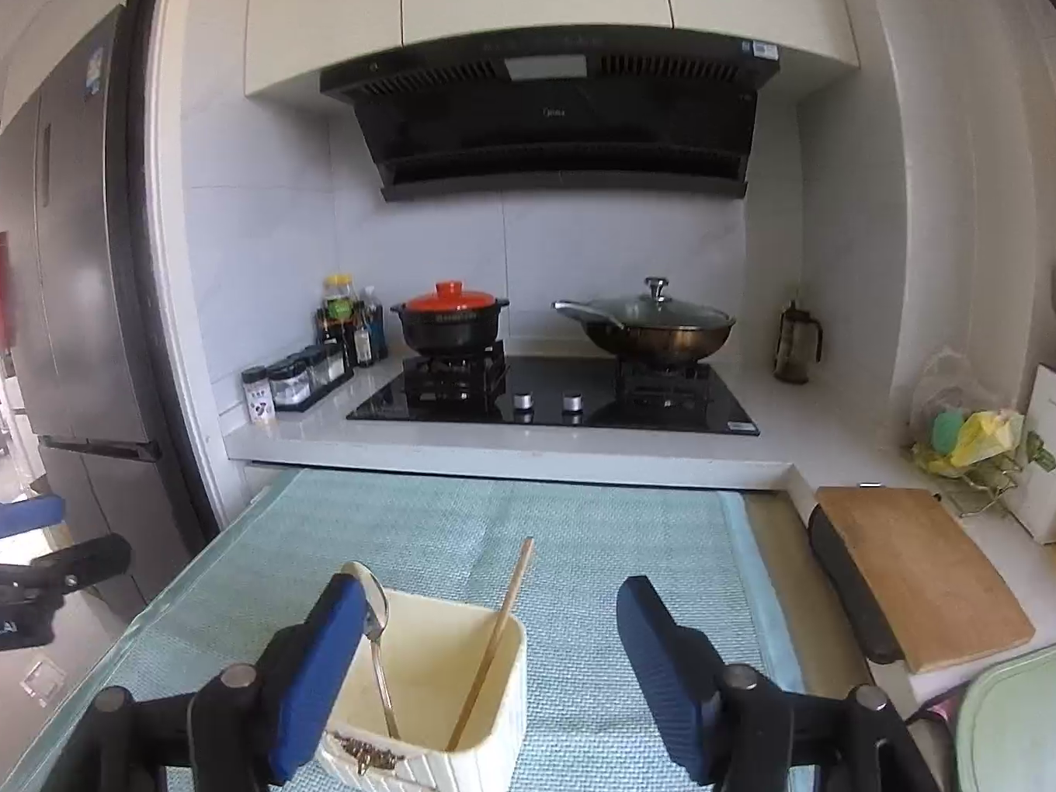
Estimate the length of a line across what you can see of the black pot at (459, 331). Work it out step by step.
Real size ≈ 20.1 cm
Edges: (403, 331), (499, 326)
Size in pixels = √((499 − 403)² + (331 − 326)²) = 96 px
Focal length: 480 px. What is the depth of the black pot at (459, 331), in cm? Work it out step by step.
Distance from the camera = focal length × real size / size in pixels = 480 × 20.1 / 96 = 100.5 cm
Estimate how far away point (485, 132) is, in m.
0.889
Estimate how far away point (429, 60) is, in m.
0.666
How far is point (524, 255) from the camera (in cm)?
115.3
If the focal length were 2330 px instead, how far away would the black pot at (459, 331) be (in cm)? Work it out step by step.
Distance from the camera = focal length × real size / size in pixels = 2330 × 20.1 / 96 = 487.8 cm
